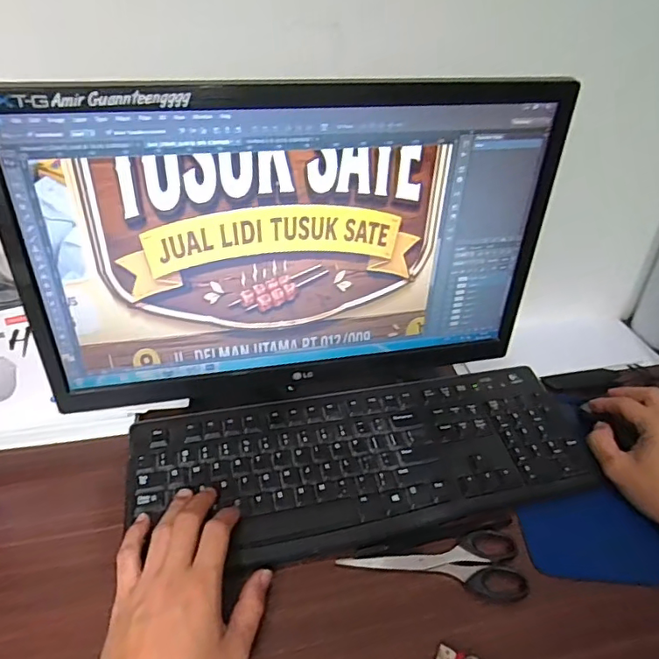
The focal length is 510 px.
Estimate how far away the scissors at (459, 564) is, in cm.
42.3
